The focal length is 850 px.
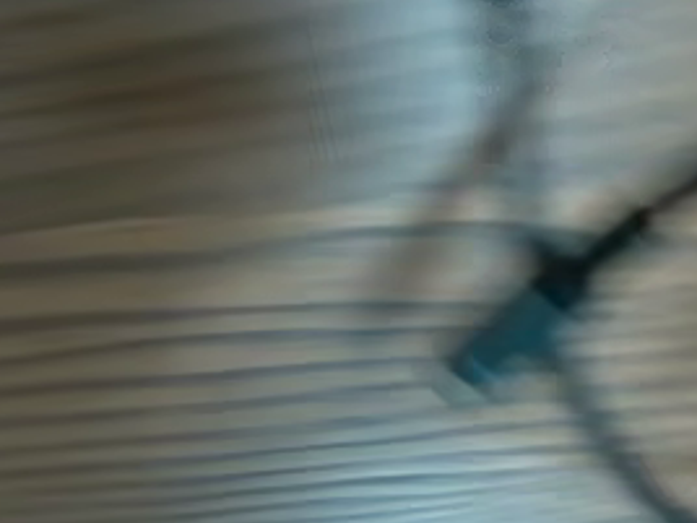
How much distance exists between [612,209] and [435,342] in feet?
0.139

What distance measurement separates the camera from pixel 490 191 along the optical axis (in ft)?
0.507

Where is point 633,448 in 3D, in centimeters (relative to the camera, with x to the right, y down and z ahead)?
(6.0, 3.9, 16.9)

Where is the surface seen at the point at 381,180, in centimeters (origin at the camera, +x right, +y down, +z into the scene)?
(0.6, -1.4, 15.3)

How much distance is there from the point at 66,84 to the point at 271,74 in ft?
0.107

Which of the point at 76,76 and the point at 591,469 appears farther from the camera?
the point at 591,469

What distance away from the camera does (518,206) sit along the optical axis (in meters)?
0.155

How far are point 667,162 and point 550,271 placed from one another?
0.031 meters

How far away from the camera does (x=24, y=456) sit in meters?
0.160

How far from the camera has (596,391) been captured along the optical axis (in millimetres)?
165

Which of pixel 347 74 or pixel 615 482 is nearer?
pixel 347 74

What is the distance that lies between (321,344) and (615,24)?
0.260ft

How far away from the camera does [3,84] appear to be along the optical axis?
0.477 ft

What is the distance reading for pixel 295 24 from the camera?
0.146m

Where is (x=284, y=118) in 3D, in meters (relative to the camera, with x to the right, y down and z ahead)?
(-0.010, -0.024, 0.149)

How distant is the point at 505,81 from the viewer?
0.150m

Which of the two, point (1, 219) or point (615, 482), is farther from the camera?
point (615, 482)

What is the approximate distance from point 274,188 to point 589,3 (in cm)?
6.5

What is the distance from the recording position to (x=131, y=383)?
158 mm

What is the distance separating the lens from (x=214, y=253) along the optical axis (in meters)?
0.154

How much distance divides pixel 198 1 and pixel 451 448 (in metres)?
0.093
